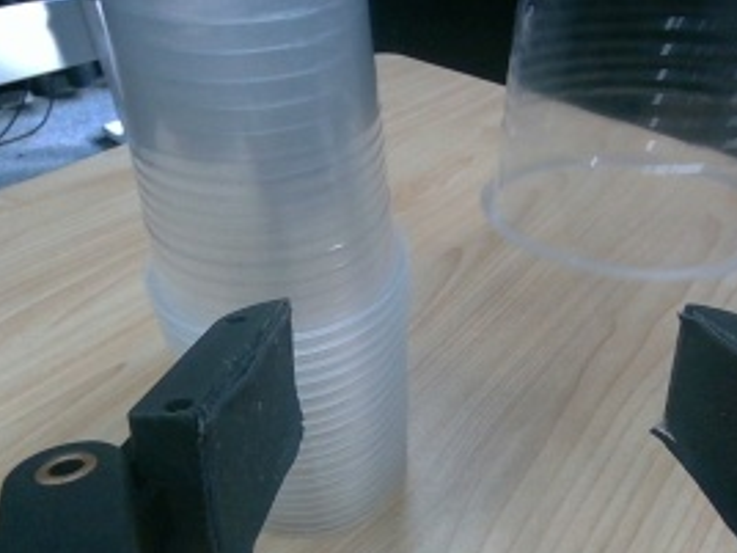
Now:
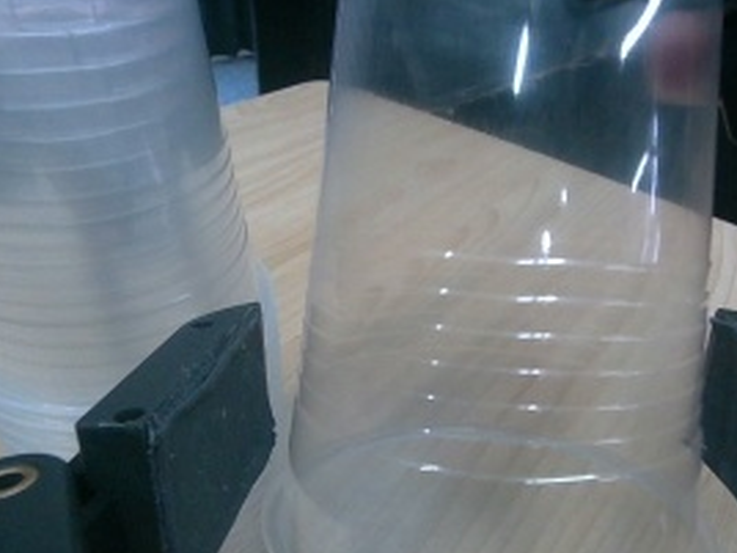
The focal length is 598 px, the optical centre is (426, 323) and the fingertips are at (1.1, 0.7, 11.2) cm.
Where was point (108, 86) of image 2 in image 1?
[297, 63]
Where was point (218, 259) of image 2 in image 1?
[367, 216]
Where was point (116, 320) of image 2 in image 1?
[281, 264]
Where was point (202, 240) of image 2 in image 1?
[356, 198]
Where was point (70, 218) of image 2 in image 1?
[254, 175]
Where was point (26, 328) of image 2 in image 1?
[209, 266]
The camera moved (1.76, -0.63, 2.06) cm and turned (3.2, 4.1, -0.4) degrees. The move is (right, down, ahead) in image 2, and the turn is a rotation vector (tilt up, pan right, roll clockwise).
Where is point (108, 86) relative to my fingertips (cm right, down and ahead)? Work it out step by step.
In image 1: (297, 63)
Lens distortion: small
Corrected for the turn = (297, 63) rotated by (-3.2, -4.1, 0.4) degrees = (257, 97)
Shift in x = 257 − 108 = 149 px
Pixels from centre = 257 − 426 = -169 px
Depth = (focal length × move right − pixels from centre × move ahead) / shift = (598 × 1.76 − (-169) × 2.06) / 149 = (1052.48 − (-348.14)) / 149 = 1400.62 / 149 = 9.4 cm
Right of the camera = (x − centre x) × depth / focal length = (108 − 426) × 9.4 / 598 = -5.0 cm
Down from the camera = (y − centre y) × depth / focal length = (86 − 323) × 9.4 / 598 = -3.7 cm
Offset = (right, down, depth) − fingertips = (-5.0, -3.7, 9.4) − (1.1, 0.7, 11.2) = (-6.1, -4.4, -1.8) cm
Between the fingers? no
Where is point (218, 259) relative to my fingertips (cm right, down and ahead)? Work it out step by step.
In image 1: (367, 216)
Lens distortion: small
Corrected for the turn = (367, 216) rotated by (-3.2, -4.1, 0.4) degrees = (325, 249)
Shift in x = 325 − 218 = 107 px
Pixels from centre = 325 − 426 = -101 px
Depth = (focal length × move right − pixels from centre × move ahead) / shift = (598 × 1.76 − (-101) × 2.06) / 107 = (1052.48 − (-208.06)) / 107 = 1260.54 / 107 = 11.8 cm
Right of the camera = (x − centre x) × depth / focal length = (218 − 426) × 11.8 / 598 = -4.1 cm
Down from the camera = (y − centre y) × depth / focal length = (259 − 323) × 11.8 / 598 = -1.3 cm
Offset = (right, down, depth) − fingertips = (-4.1, -1.3, 11.8) − (1.1, 0.7, 11.2) = (-5.2, -2.0, 0.6) cm
Between the fingers? no
